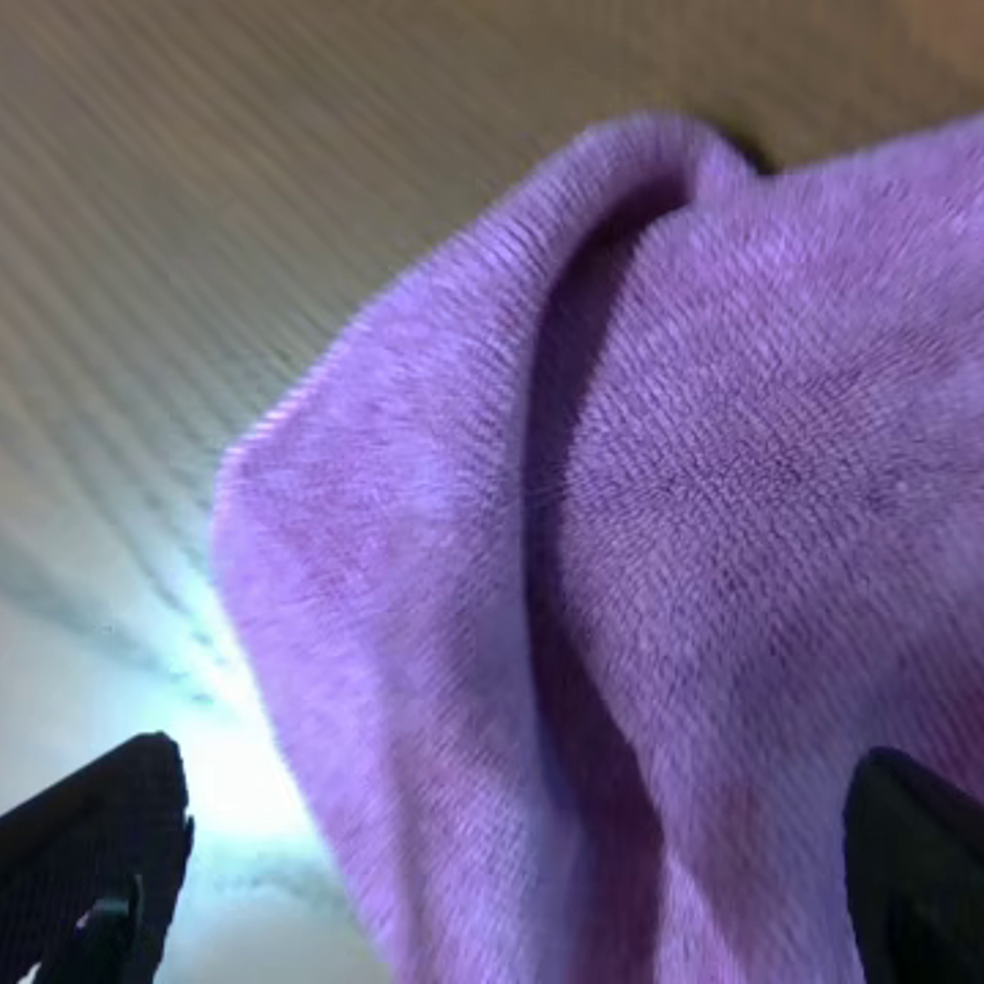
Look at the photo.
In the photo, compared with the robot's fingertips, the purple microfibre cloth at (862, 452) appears higher.
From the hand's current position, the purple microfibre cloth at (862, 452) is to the right.
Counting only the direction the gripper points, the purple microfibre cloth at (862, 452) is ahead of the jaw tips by 2 in.
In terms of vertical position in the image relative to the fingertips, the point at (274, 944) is further down.
